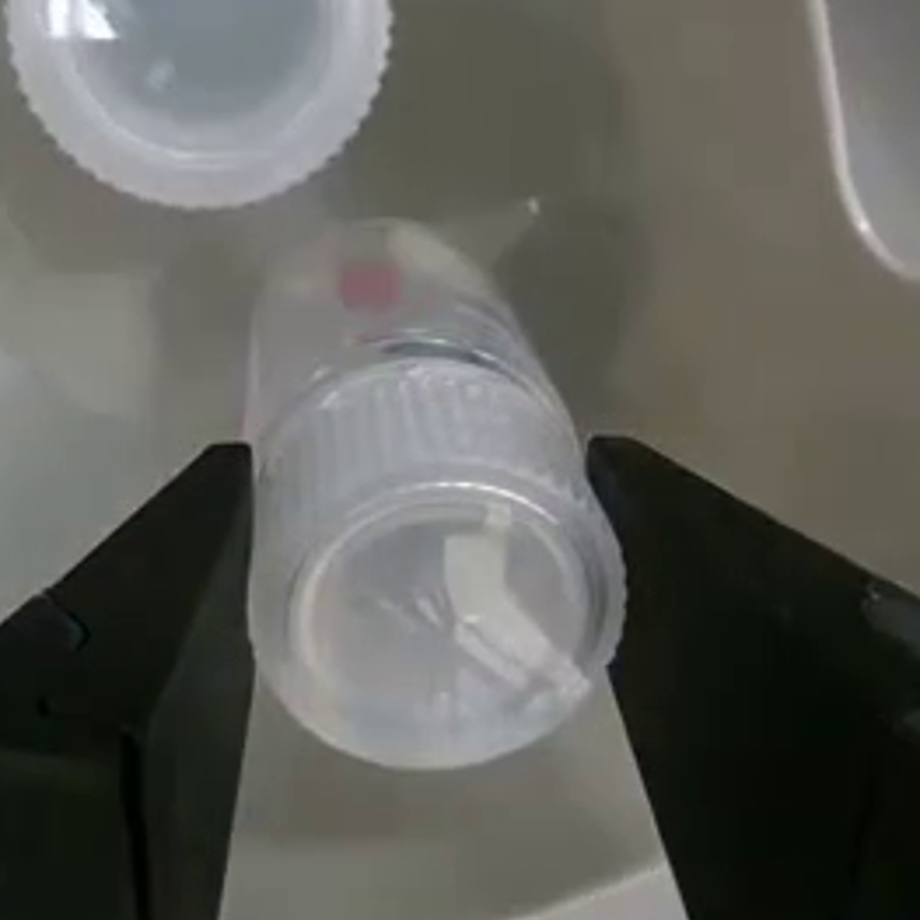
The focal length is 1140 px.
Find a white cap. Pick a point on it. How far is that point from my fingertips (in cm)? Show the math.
Where the fingertips would meet: at (446, 498), depth ≈ 10.9 cm
White cap: at (428, 575), depth ≈ 9.0 cm
Forward = object depth - fingertip depth = 9.0 - 10.9 = -1.9 cm
Right of the fingertips ≈ -0.3 cm
Down from the fingertips ≈ 0.3 cm
Straight-line distance = √(forward² + right² + down²) = √((-1.9)² + (-0.3)² + 0.3²) = 1.9 cm
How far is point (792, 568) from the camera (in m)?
0.08
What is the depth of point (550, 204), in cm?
16.4
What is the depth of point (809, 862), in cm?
6.7
